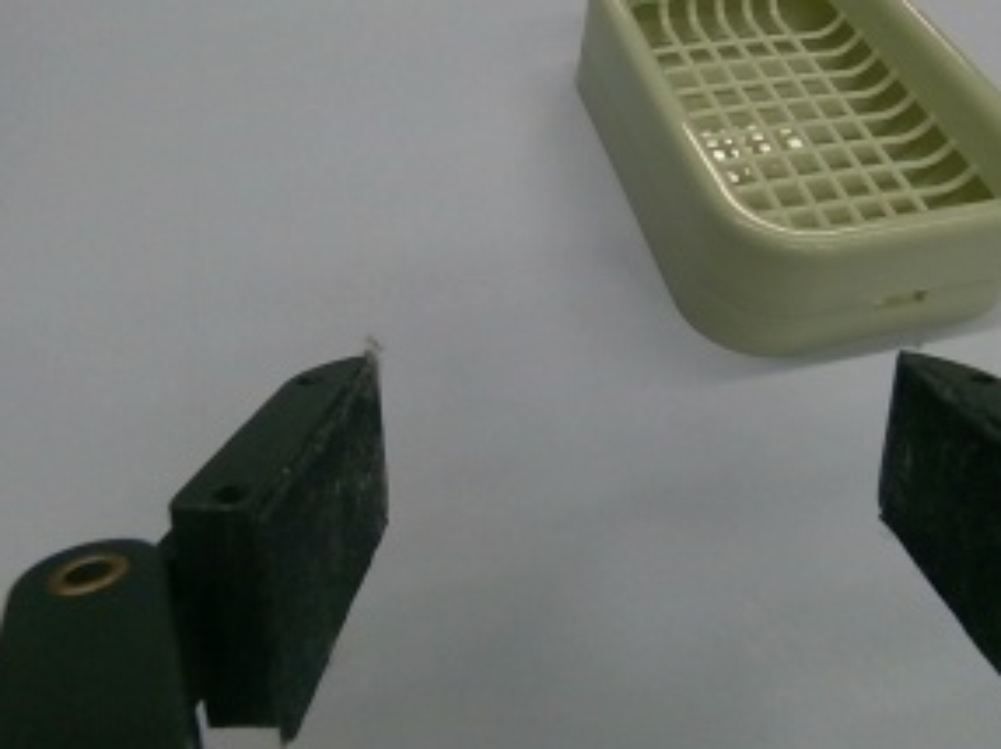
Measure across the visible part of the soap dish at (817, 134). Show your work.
Actual size ≈ 9.1 cm
Opposite edges: (634, 209), (965, 57)
Apparent size = √((965 − 634)² + (209 − 57)²) = 364 px
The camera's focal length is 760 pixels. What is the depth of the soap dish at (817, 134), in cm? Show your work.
Depth = focal length × actual size ÷ apparent size = 760 × 9.1 ÷ 364 = 19.0 cm
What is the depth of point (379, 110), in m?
0.22
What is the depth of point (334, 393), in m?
0.09
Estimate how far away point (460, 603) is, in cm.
13.7
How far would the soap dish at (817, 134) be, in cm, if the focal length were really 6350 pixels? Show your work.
Depth = focal length × actual size ÷ apparent size = 6350 × 9.1 ÷ 364 = 158.8 cm
